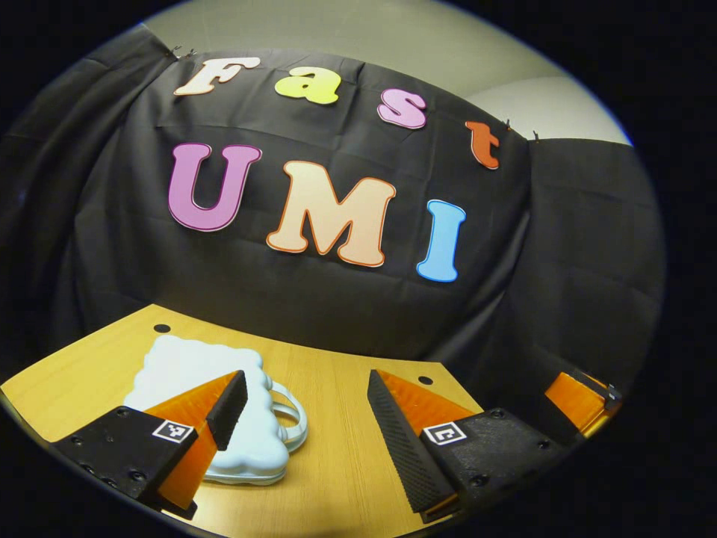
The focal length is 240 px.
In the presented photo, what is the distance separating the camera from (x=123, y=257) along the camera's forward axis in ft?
1.681

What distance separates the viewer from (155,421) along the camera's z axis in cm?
4.8

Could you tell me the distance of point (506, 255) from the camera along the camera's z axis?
2.657 ft

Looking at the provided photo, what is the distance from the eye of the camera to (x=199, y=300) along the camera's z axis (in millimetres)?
612

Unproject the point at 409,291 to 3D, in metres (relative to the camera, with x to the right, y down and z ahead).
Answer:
(0.162, 0.079, 0.734)

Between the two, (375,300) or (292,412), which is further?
(375,300)

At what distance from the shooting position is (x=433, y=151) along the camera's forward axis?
0.701 metres

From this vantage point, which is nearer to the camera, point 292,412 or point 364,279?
point 292,412

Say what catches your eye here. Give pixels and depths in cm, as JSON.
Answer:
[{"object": "wooden table", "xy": [334, 418], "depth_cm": 41.2}]

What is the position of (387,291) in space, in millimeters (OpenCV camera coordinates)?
(89, 77, 719)

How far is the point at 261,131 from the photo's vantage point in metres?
0.557

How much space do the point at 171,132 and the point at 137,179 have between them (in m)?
0.216

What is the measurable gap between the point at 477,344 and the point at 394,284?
44.0 centimetres

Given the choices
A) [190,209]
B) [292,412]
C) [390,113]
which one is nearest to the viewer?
[292,412]

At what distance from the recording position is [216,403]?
0.273 ft

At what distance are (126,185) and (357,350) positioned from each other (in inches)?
40.71

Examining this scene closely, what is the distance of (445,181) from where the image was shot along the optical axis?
0.720 metres

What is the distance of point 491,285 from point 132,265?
4.169ft
